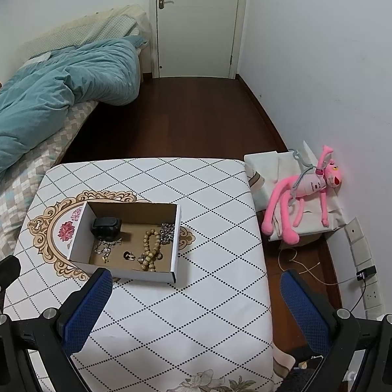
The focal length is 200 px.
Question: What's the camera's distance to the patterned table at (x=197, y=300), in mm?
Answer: 312 mm

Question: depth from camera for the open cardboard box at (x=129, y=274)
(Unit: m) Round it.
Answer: 0.30 m

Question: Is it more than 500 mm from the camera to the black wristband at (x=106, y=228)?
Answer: no

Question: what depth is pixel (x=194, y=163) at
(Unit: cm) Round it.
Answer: 51 cm

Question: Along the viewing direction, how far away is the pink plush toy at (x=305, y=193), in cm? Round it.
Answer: 75 cm

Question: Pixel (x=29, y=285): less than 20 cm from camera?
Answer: no

